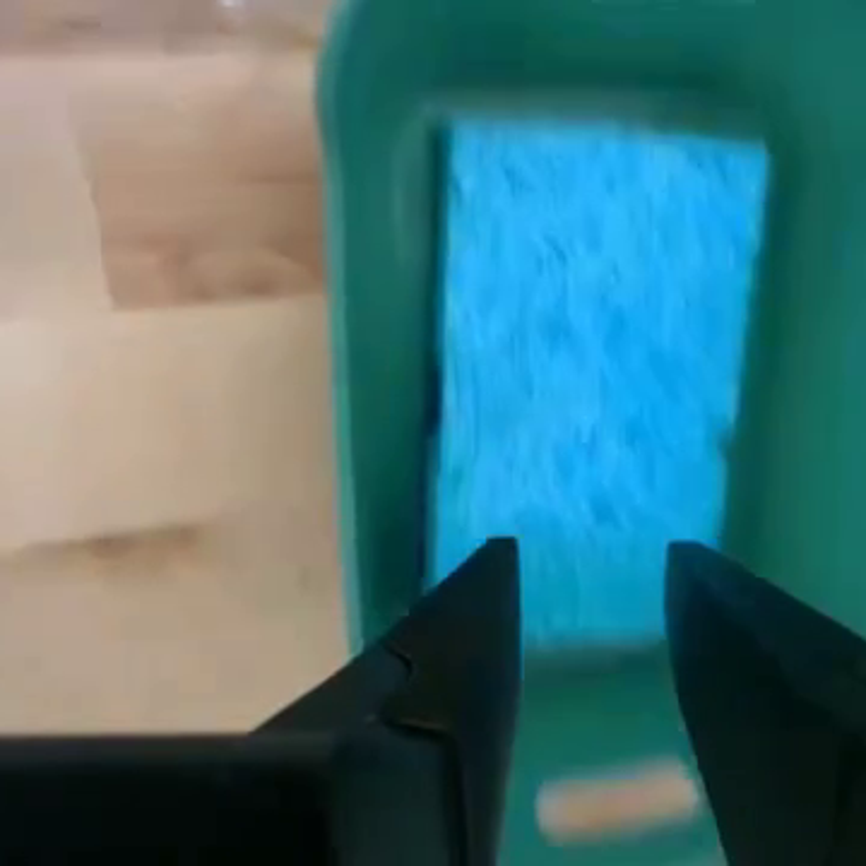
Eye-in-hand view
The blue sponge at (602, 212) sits fourteen centimetres from the camera.
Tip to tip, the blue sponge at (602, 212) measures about ten centimetres.
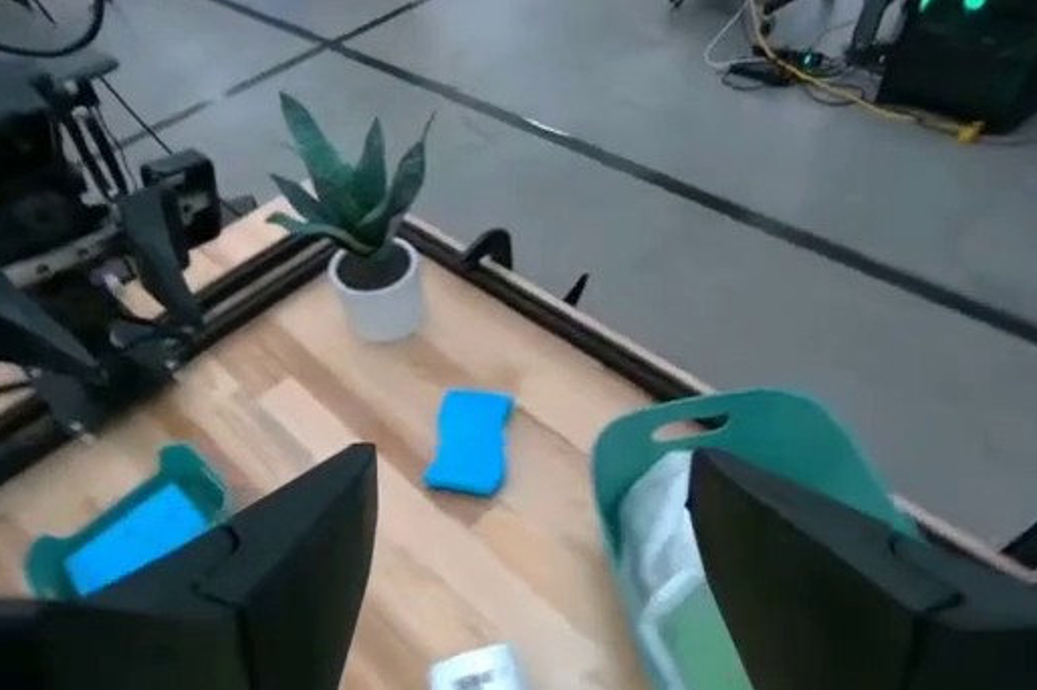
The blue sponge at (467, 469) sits fifty-nine centimetres from the camera.
